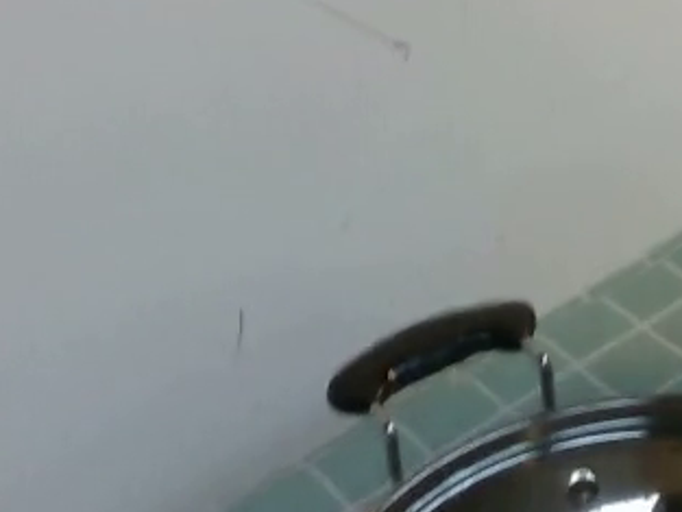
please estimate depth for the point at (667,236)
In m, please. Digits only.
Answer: 0.799
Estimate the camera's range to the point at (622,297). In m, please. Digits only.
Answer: 0.781
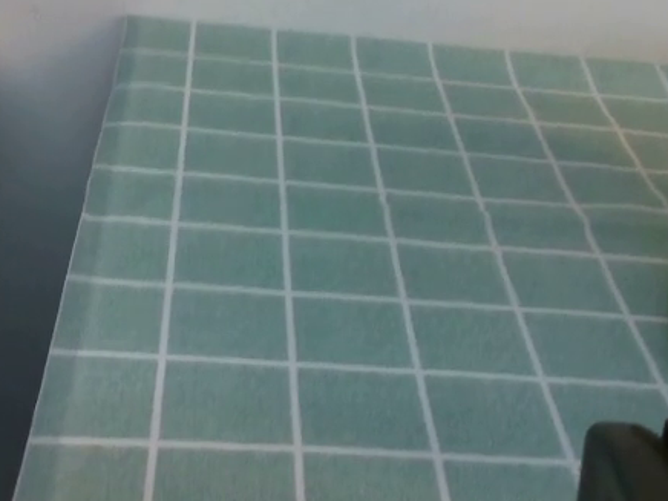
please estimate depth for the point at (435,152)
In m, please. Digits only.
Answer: 0.489
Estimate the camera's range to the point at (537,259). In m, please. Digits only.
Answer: 0.426
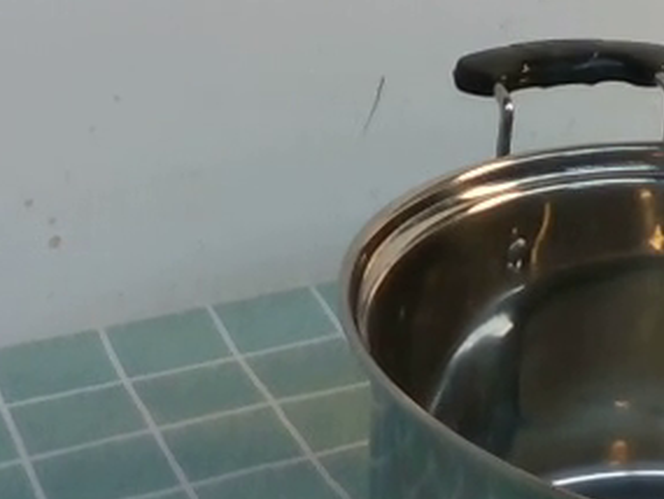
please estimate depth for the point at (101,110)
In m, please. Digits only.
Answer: 0.590
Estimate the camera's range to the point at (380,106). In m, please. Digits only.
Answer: 0.647
